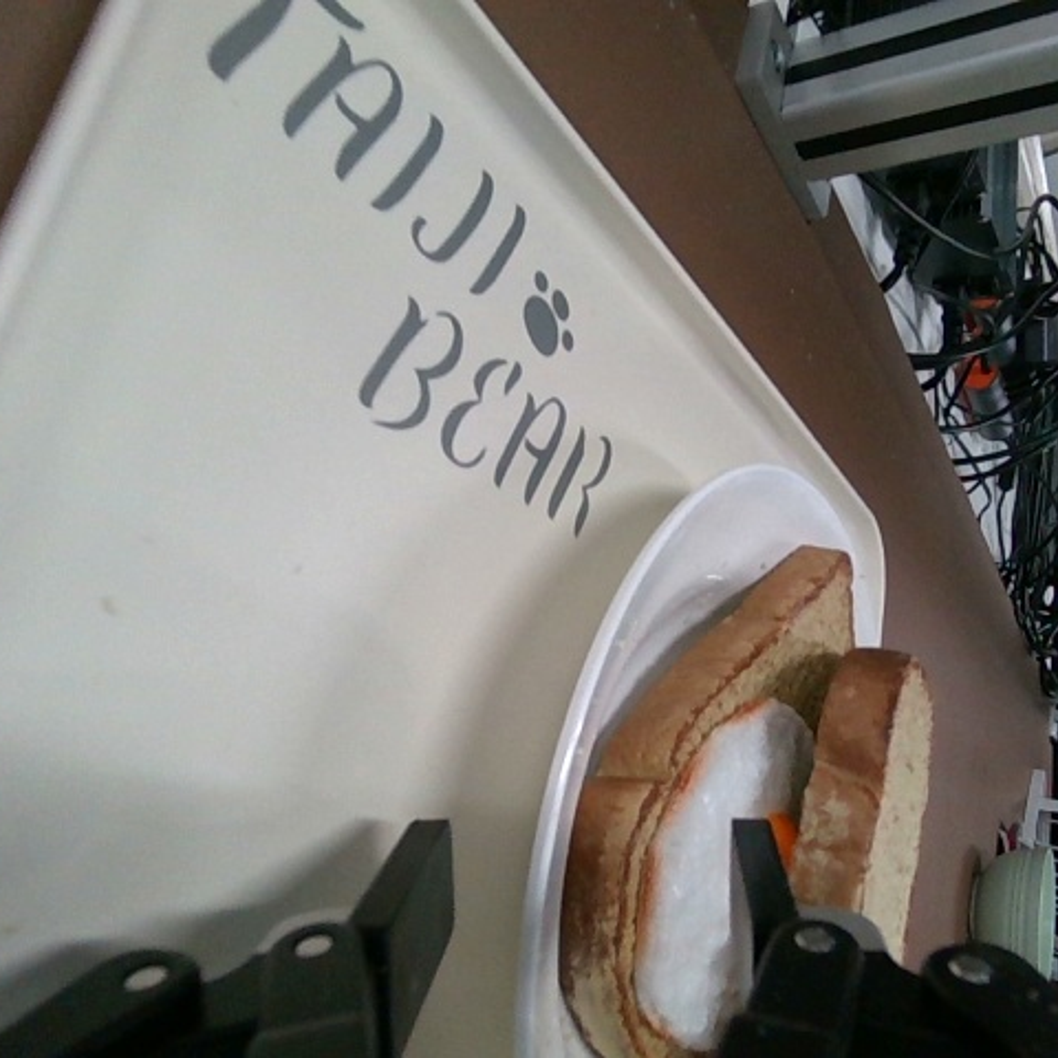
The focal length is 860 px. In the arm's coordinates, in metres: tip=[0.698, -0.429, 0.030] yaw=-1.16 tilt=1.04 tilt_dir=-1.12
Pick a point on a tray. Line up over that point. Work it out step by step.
Tray: pixel (199, 620)
Where the gripper would land: (465, 830)
Gap right in the image ≈ -0.056 m
Gap up in the image ≈ 0.053 m
Image right, in the arm's axes = (cos(yaw), sin(yaw)) = (cos(-1.16), sin(-1.16)) = (0.399, -0.917)
Image up, in the arm's axes = (-sin(yaw), cos(yaw)) = (0.917, 0.399)
Move = gap right * image right + gap up * image up = -0.056 * (0.399, -0.917) + 0.053 * (0.917, 0.399) = (0.026, 0.072) m
Target = tip + move = (0.698, -0.429) + (0.026, 0.072) = (0.724, -0.357) m
Distance to move = sqrt(0.026^2 + 0.072^2) = 0.077 m
Already lined up (within 0.02 m)? 0.077 >= 0.02, so no
